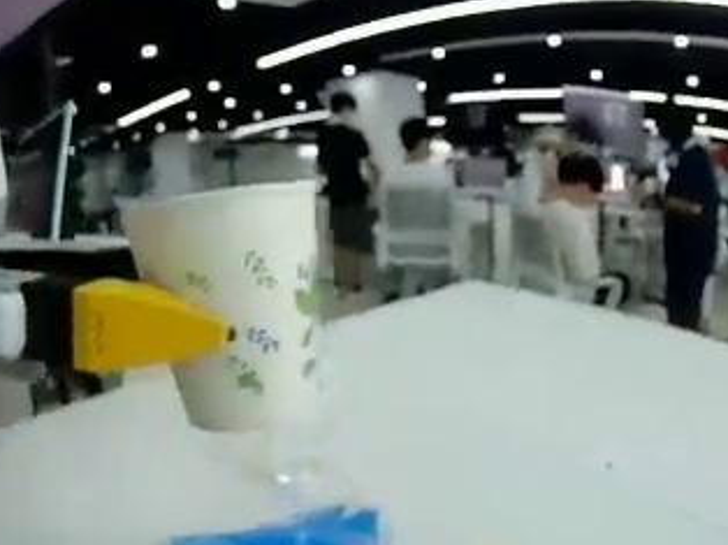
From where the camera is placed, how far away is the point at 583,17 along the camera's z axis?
13.418 feet

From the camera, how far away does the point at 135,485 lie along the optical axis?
1.153 feet

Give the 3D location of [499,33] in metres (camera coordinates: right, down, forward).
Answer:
(1.558, -2.532, 4.661)

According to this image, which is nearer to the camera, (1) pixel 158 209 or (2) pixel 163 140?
(1) pixel 158 209

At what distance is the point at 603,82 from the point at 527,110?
1.040 m

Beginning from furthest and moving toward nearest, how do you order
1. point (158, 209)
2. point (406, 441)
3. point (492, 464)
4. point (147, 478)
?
point (406, 441)
point (492, 464)
point (147, 478)
point (158, 209)

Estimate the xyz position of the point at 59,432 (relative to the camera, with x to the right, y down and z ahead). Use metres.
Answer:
(-0.323, 0.165, 0.431)

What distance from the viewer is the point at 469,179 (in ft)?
11.350

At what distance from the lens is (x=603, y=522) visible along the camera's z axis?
0.319 m

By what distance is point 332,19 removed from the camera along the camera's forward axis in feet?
14.158

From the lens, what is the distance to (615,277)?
226.7 centimetres

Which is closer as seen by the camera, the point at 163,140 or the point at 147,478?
the point at 147,478

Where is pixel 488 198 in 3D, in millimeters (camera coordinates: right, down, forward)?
(903, -548, 3457)

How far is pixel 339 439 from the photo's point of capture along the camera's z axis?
1.473ft

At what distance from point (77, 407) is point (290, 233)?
49.2 centimetres

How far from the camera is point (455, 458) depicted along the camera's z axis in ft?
1.370

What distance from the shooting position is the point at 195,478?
37.2 cm

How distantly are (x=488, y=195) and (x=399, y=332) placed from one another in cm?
287.6

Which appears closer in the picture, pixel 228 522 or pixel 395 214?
pixel 228 522

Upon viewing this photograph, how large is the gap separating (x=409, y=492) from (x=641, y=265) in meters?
2.768

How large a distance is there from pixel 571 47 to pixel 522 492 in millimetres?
5748

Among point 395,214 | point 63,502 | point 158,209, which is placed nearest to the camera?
point 158,209

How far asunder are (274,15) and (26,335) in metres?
4.671
